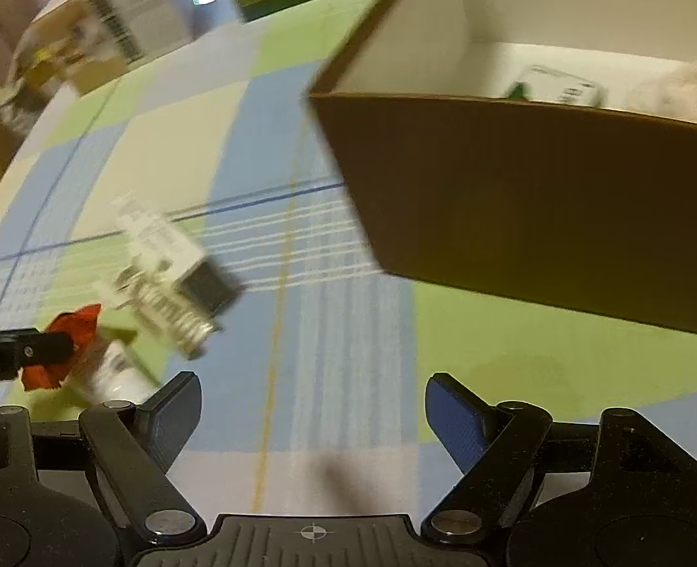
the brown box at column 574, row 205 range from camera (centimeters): 16.8
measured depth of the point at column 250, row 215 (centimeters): 33.0
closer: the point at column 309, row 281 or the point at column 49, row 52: point at column 309, row 281
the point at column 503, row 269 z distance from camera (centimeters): 22.2
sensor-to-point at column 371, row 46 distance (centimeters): 21.3
